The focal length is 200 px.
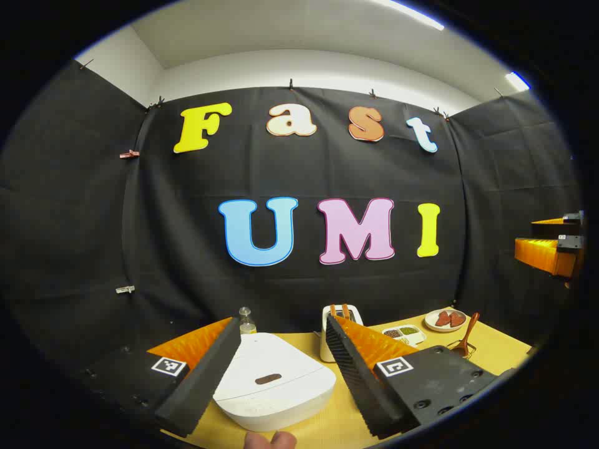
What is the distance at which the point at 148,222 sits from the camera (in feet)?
2.40

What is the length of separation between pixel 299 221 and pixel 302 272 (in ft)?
0.80

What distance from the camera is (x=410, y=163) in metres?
0.86

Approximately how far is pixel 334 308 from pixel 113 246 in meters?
0.97

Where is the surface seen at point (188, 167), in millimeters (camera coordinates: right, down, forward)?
(-502, -304, 782)

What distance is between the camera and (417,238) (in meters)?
0.83

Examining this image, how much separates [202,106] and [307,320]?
132.7 cm

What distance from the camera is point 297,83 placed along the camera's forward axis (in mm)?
883

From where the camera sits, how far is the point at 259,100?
2.786 feet

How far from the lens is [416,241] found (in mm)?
831

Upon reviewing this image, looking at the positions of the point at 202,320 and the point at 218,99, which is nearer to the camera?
the point at 202,320

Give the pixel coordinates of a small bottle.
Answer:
[247, 321]

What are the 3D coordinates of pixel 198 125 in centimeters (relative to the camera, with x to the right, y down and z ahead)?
(-49.2, -57.4, 79.8)

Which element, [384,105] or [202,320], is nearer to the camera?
[202,320]

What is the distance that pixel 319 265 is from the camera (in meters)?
0.81

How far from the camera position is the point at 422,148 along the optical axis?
0.87 metres

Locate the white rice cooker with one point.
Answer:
(274,382)

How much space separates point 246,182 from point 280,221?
0.24 meters

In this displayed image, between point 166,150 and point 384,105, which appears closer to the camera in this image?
point 166,150
